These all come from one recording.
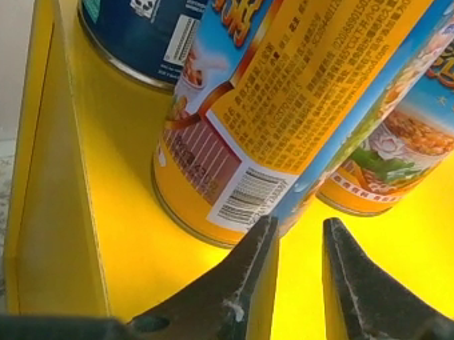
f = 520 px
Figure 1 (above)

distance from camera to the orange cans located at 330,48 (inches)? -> 4.8in
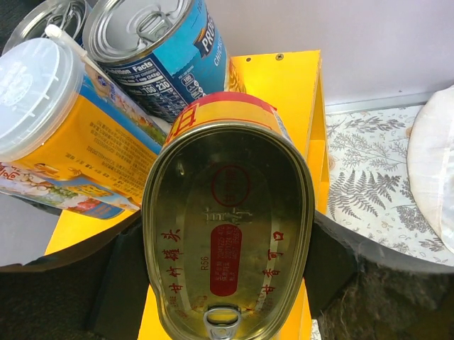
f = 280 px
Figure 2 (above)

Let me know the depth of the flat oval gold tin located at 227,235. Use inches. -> 4.5in
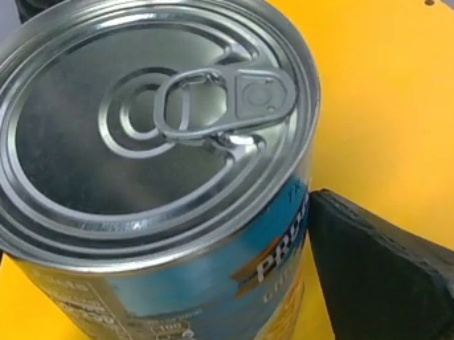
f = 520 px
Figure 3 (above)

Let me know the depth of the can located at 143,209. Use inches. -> 3.8in
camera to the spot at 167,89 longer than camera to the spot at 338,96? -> Nope
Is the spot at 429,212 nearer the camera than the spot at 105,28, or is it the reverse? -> The spot at 105,28
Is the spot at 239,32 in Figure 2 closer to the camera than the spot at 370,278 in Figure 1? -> Nope
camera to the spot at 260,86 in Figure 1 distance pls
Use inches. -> 5.7in
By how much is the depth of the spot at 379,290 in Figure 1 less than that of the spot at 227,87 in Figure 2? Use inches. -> 5.3in
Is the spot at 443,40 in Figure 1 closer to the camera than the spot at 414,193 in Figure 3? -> Yep
